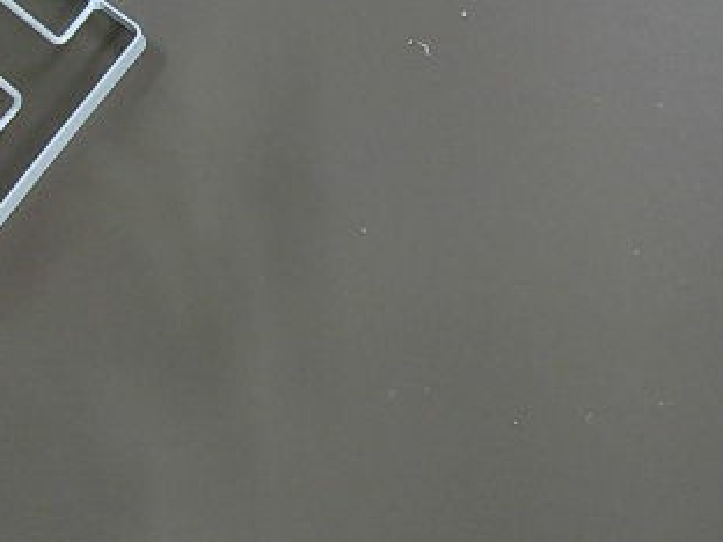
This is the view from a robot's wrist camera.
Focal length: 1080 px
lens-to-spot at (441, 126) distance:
0.49 meters
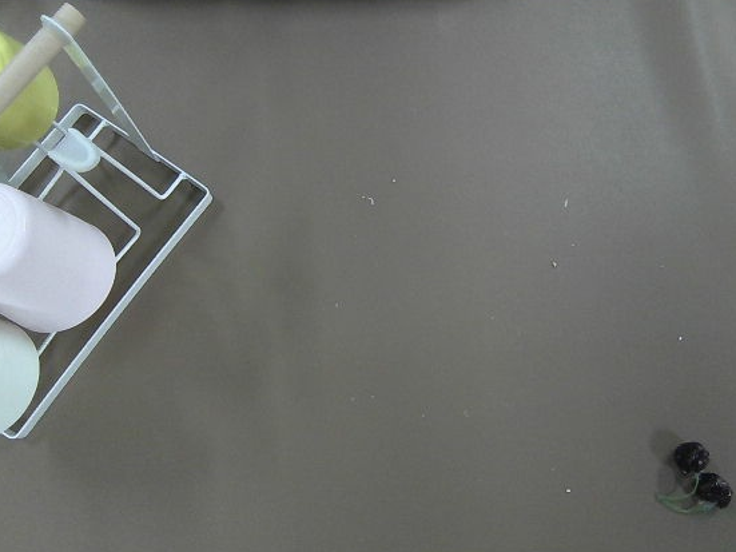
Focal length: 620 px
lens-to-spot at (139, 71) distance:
0.52 meters
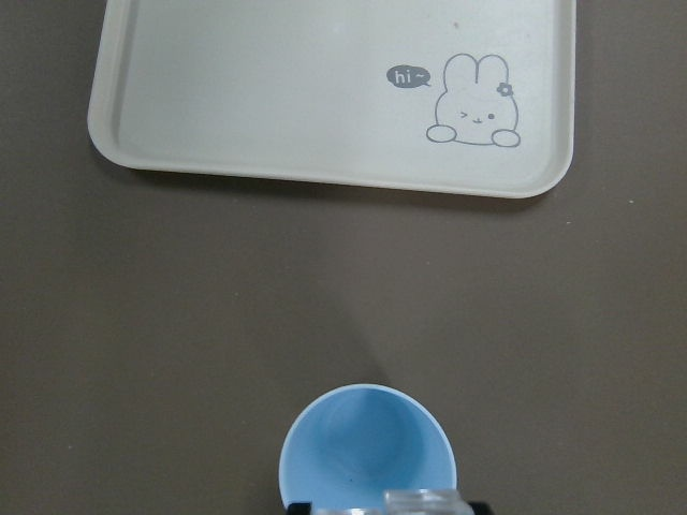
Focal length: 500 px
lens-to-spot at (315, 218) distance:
0.32 meters
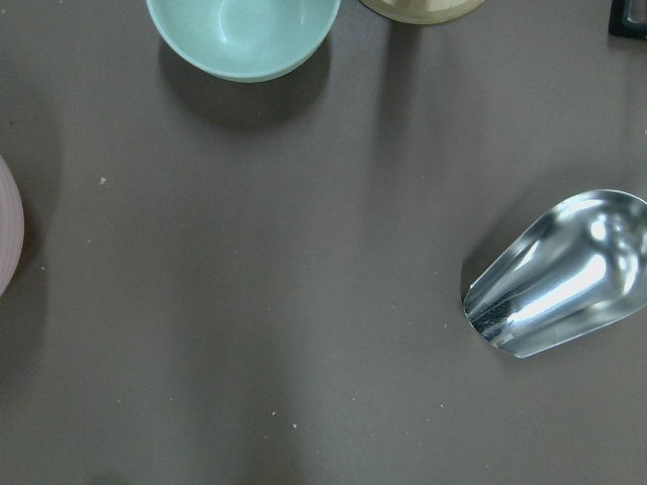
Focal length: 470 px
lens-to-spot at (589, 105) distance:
0.37 meters
